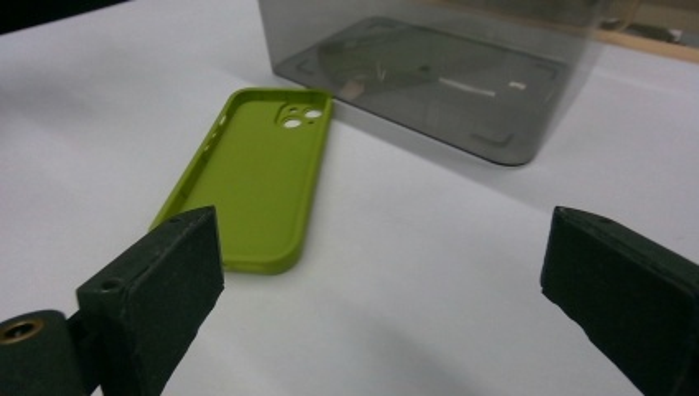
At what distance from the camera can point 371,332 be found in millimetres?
150

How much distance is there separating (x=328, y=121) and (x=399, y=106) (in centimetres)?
5.0

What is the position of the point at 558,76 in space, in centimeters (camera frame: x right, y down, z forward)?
(10.4, -6.0, 17.6)

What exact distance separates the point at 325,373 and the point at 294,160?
0.421ft

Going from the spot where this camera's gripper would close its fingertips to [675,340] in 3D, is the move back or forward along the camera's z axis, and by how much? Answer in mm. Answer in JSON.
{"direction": "back", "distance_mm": 51}

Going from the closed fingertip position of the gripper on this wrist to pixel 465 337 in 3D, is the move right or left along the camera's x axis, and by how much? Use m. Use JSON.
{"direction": "right", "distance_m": 0.039}

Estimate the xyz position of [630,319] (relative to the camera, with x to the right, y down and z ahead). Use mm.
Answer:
(55, 24, 69)

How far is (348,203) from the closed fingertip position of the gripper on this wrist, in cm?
8.9

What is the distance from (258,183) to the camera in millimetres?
212

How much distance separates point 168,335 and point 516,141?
0.197m

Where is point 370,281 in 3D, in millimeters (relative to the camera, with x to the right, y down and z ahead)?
(10, 39, 167)

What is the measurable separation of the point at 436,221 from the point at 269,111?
149 mm

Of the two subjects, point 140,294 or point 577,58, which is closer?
point 140,294

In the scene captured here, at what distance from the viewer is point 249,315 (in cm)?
15.7

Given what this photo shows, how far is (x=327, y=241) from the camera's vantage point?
0.184 m

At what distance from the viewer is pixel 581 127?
244mm

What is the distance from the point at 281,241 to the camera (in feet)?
0.597

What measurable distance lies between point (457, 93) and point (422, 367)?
0.479ft

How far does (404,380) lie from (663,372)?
0.293 ft

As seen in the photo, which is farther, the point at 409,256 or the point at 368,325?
the point at 409,256

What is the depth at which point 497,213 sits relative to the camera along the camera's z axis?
0.635ft

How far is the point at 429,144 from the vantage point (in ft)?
0.775

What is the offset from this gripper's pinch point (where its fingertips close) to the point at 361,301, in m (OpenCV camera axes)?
(-0.003, 0.040, 0.048)

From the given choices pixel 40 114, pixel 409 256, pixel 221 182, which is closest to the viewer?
pixel 409 256

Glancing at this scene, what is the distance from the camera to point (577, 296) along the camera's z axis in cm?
8.2

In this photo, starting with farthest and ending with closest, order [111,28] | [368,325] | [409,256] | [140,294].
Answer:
[111,28] → [409,256] → [368,325] → [140,294]

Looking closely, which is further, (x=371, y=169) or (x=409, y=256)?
(x=371, y=169)
